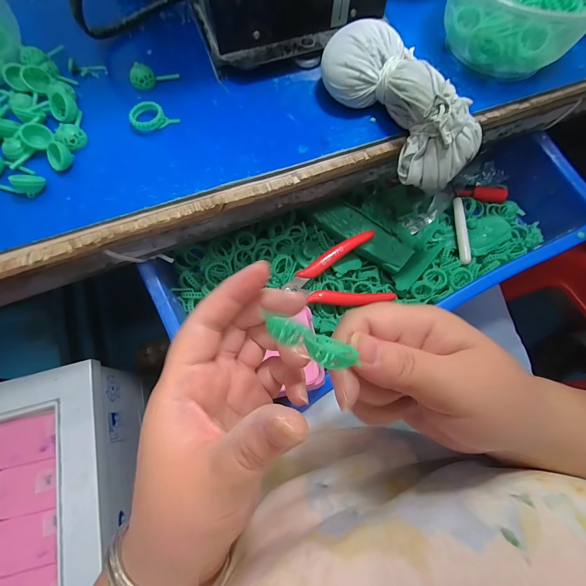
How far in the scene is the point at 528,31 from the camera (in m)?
0.232

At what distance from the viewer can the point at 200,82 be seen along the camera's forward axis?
26.6 centimetres

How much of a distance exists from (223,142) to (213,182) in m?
0.037

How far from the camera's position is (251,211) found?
255mm

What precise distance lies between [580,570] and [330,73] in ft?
1.000

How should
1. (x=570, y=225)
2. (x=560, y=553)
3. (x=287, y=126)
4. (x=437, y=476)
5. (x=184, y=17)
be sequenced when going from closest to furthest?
(x=560, y=553) < (x=437, y=476) < (x=287, y=126) < (x=184, y=17) < (x=570, y=225)

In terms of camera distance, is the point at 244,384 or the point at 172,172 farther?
the point at 172,172

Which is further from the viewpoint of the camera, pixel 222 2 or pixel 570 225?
pixel 570 225

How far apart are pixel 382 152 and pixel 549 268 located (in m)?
0.540

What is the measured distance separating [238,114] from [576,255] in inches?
24.15

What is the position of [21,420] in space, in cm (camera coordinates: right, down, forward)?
(-29.3, 13.7, 33.2)

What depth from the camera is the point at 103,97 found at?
0.859 feet

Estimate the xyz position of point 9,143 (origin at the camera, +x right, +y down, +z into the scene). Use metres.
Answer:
(-0.211, -0.111, 0.229)

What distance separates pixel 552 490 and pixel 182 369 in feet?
0.595

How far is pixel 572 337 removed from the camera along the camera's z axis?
0.370 m

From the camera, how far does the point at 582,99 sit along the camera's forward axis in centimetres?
28.9

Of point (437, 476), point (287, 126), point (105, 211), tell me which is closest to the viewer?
point (437, 476)

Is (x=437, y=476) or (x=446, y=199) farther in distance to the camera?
(x=446, y=199)

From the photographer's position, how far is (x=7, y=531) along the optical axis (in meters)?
0.299

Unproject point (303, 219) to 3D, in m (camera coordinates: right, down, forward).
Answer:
(0.012, -0.083, 0.347)

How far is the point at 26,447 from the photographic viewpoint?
32.1cm

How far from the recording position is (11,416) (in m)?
0.334

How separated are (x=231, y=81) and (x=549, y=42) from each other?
0.827 ft
